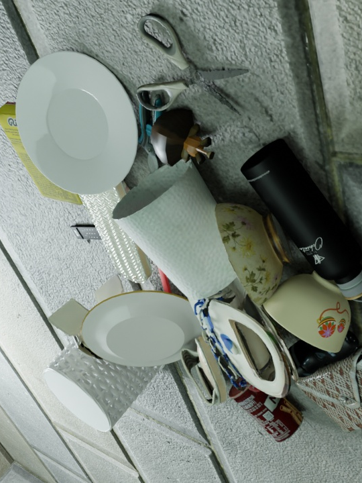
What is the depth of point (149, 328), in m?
1.098
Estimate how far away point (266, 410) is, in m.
1.062
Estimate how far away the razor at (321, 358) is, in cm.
89.8
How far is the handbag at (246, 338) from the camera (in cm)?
90.5
